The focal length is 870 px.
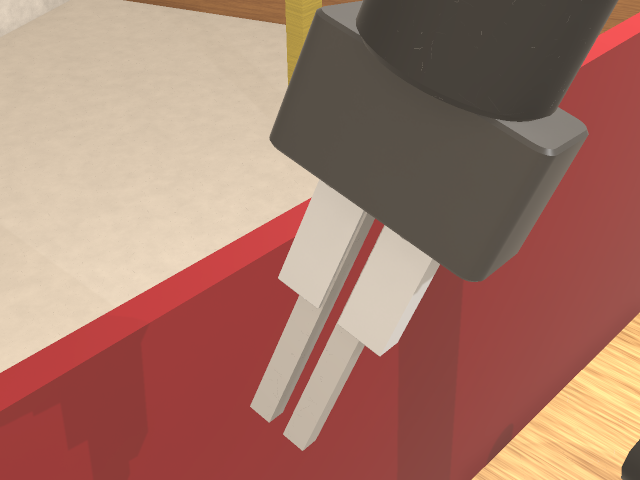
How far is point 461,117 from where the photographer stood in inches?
10.81

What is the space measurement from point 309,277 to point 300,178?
2433 mm

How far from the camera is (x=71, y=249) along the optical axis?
246.3 centimetres

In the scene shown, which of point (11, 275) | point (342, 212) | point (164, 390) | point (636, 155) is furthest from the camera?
point (11, 275)

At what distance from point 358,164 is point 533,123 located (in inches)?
2.37

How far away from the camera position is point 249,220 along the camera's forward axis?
2576 mm

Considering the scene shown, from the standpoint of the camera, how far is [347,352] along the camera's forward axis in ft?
1.151

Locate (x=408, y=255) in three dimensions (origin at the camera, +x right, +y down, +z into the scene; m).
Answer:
(0.032, 0.006, 0.319)

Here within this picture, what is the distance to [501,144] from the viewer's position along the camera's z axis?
0.885 feet

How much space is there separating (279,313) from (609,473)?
0.465 metres

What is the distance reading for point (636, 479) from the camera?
25.12 inches

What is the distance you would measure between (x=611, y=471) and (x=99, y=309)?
5.491 ft

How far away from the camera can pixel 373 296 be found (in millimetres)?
333

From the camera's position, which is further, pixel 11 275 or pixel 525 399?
pixel 11 275

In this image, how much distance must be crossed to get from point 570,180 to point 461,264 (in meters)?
0.422

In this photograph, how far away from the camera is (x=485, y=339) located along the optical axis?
68.1 cm

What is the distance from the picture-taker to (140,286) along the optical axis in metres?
2.321

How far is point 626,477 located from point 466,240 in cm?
44.2

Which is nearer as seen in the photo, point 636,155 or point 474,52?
point 474,52

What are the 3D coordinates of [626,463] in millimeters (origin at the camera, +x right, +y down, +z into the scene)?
(226, 165, 645)

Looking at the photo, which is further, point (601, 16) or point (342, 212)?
point (342, 212)

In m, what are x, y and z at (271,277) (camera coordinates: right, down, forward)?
(-0.025, 0.019, 0.445)

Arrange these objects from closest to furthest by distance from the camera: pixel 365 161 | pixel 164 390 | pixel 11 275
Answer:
pixel 365 161 → pixel 164 390 → pixel 11 275
